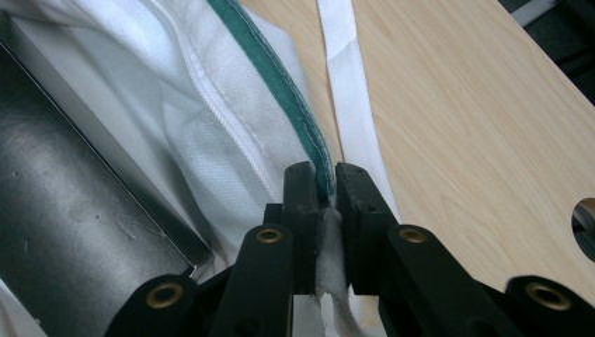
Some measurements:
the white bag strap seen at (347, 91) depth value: 8.2 in
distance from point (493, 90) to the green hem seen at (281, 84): 8.7 in
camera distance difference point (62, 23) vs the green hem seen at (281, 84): 3.5 in
